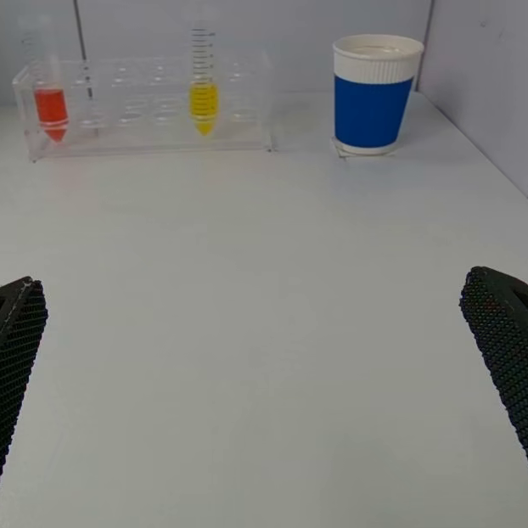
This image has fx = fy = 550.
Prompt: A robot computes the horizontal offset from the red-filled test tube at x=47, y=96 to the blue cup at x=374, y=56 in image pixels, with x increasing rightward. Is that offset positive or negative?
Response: positive

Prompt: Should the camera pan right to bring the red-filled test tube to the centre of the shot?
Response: no

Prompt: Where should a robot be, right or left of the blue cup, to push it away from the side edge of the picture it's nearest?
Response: right

